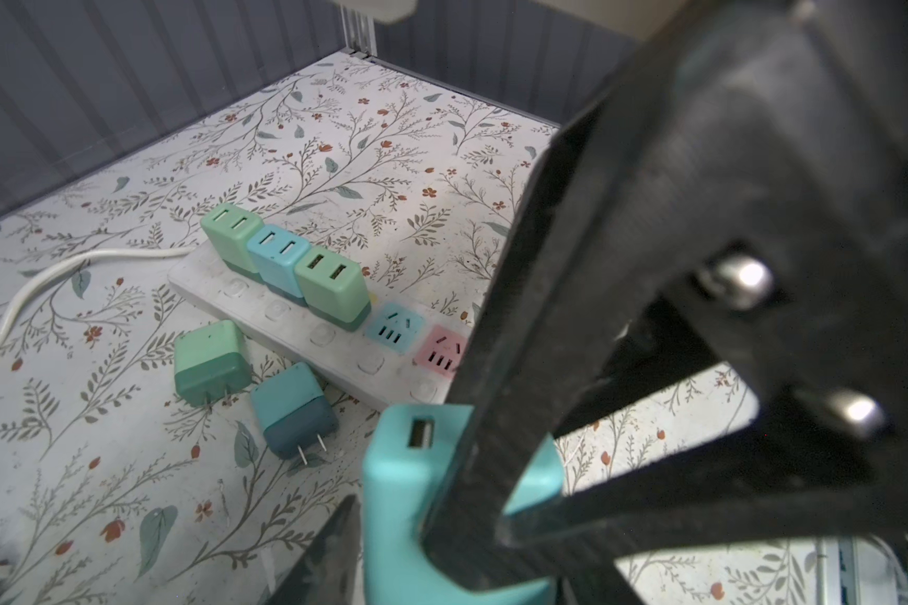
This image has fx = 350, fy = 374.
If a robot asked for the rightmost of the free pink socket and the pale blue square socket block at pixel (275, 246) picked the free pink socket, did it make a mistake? no
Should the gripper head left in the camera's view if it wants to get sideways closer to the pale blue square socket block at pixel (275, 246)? yes
